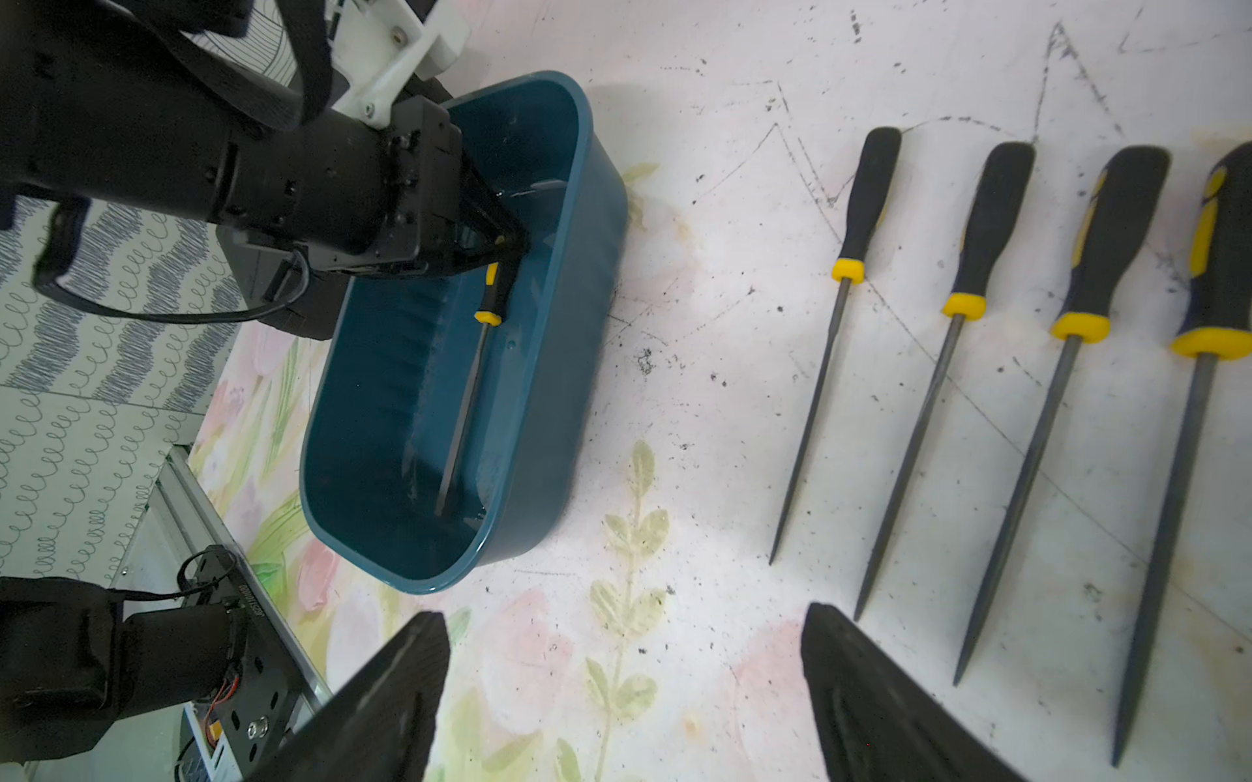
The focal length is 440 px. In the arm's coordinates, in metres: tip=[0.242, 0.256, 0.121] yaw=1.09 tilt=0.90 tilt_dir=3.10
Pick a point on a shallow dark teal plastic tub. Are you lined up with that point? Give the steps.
Shallow dark teal plastic tub: at (406, 335)
Spot straight below the gripper: (744, 590)
Offset right in the image ≈ -0.206 m
Offset up in the image ≈ 0.140 m
Image right, in the arm's axes = (cos(yaw), sin(yaw)) = (cos(1.09), sin(1.09)) = (0.462, 0.887)
Image up, in the arm's axes = (-sin(yaw), cos(yaw)) = (-0.887, 0.462)
Move = offset right × image right + offset up × image up = -0.206 × (0.462, 0.887) + 0.140 × (-0.887, 0.462) = (-0.219, -0.118) m
Goal = tip + move = (0.242, 0.256) + (-0.219, -0.118) = (0.023, 0.138) m
Length of the move = √((-0.219)² + (-0.118)²) = 0.249 m
Lined up (within 0.02 m)? 0.249 ≥ 0.02, so no
